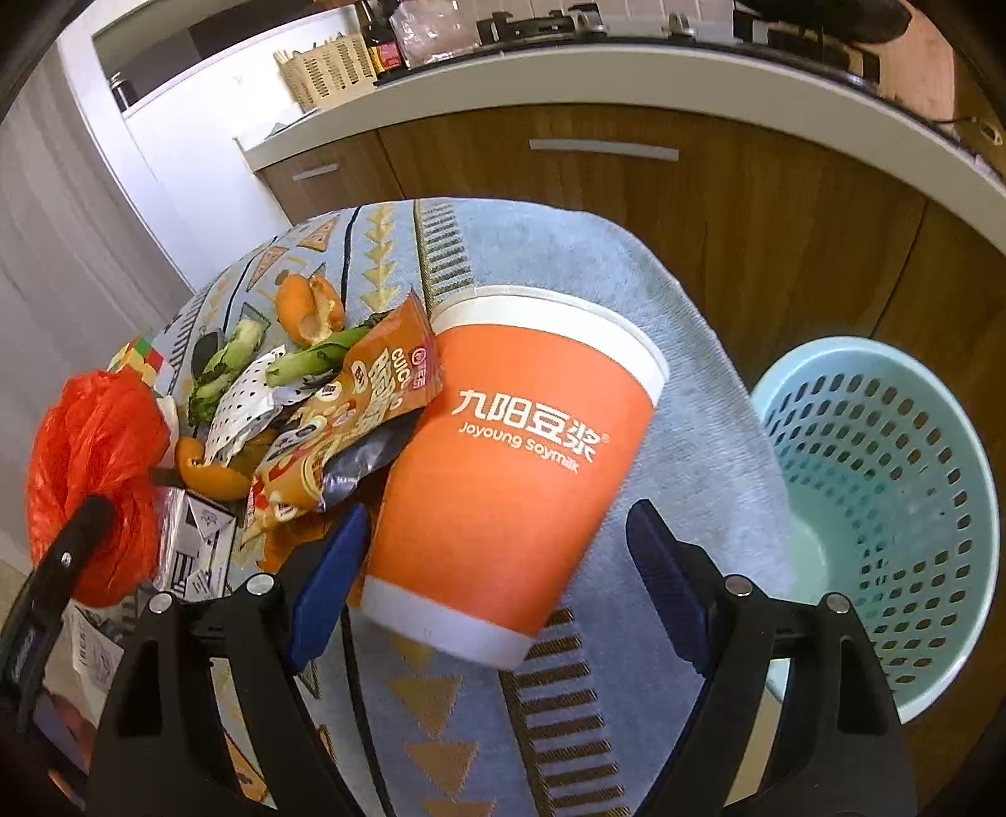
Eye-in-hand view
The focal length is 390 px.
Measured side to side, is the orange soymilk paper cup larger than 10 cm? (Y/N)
N.
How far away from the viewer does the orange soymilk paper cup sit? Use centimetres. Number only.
10.0
